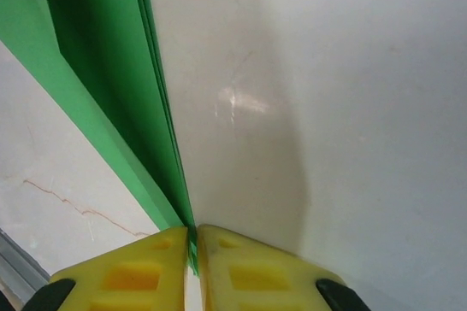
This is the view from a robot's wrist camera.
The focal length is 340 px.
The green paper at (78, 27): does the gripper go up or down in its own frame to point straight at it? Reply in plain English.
In gripper coordinates, the vertical direction toward the green paper at (78, 27) is up.
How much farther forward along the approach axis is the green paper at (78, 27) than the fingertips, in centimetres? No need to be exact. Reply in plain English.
For the fingertips to be even with the green paper at (78, 27), the arm must advance 2 centimetres.
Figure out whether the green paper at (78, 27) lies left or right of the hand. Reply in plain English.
From the hand's current position, the green paper at (78, 27) is to the left.
